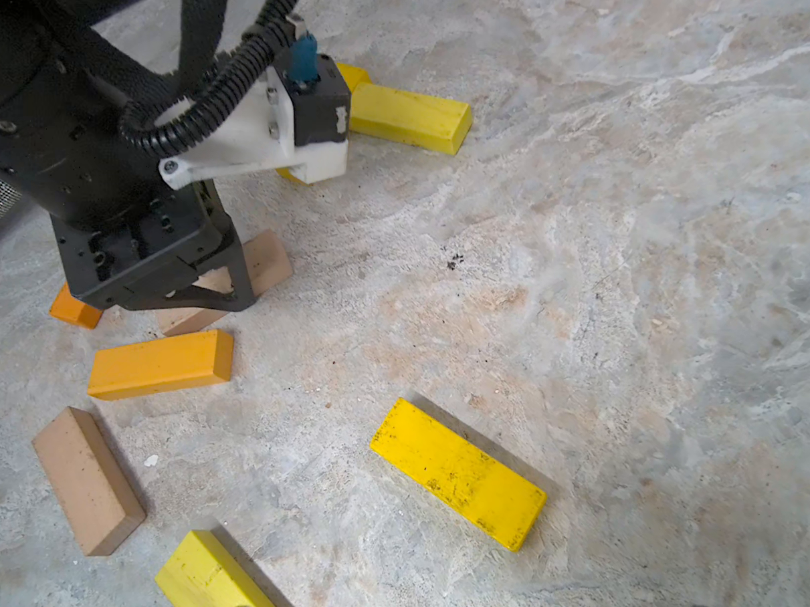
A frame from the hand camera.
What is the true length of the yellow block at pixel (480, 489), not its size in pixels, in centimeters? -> 9.1
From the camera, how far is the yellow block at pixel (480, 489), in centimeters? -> 22.1
